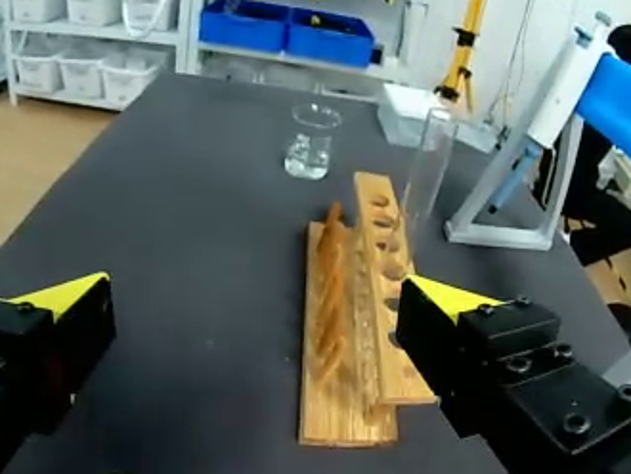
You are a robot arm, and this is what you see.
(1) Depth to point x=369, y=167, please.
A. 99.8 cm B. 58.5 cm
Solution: B
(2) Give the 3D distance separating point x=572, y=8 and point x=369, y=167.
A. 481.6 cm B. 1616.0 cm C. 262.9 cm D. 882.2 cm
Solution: C
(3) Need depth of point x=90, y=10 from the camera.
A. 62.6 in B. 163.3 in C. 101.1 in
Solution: A
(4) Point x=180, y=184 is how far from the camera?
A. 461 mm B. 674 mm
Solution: A
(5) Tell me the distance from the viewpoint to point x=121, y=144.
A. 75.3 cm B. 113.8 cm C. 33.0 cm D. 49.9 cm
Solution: D
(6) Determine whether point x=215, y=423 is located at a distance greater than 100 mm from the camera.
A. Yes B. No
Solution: A
